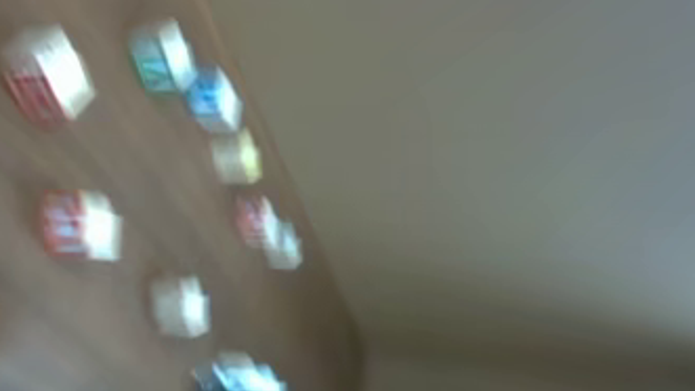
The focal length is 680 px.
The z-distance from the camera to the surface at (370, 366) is 1.264m.
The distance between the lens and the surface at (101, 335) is 0.443m.
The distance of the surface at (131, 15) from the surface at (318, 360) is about 0.608m.
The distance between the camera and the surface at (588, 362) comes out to 1.136m.
